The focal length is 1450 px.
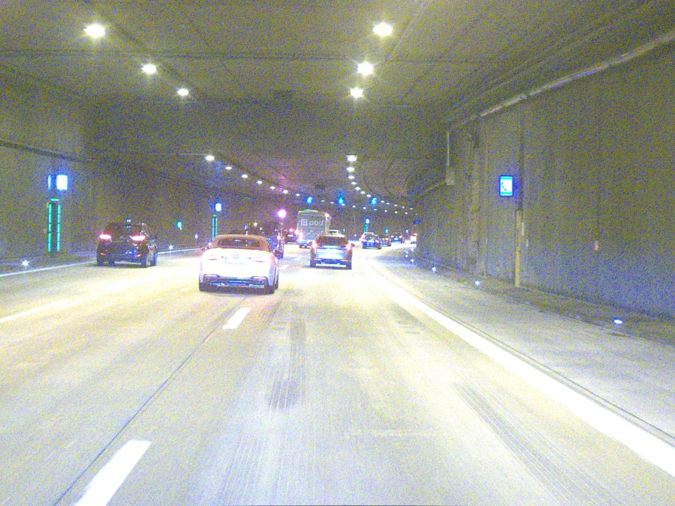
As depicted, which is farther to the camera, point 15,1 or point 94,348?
point 15,1

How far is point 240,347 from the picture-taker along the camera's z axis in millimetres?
18583

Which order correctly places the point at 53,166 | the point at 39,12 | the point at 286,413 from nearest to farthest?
the point at 286,413 < the point at 39,12 < the point at 53,166

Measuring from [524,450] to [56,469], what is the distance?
328cm

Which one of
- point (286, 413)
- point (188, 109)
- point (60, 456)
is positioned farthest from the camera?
point (188, 109)

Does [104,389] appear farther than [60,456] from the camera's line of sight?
Yes

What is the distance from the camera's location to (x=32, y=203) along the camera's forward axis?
49047mm

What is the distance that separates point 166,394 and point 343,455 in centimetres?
379

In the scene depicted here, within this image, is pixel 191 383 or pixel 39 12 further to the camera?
pixel 39 12

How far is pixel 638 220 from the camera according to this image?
1112 inches

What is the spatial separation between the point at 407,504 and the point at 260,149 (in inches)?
2281

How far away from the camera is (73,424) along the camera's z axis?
36.6ft

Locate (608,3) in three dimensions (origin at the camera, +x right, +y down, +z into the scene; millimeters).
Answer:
(5493, -5013, 29227)

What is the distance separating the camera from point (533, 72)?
3927 centimetres

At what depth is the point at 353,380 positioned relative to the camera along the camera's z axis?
48.3 feet

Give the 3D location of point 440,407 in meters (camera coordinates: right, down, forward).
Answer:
(0.90, 1.34, 12.68)

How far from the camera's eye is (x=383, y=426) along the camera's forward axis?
37.1ft

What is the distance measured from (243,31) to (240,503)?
93.4 feet

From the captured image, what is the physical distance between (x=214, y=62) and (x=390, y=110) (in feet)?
68.6

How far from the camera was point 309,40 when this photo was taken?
123 ft

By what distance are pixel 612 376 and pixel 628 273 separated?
44.9 ft

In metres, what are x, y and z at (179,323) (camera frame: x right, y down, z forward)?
(-2.48, 1.10, 22.64)

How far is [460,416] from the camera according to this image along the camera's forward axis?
12.0m
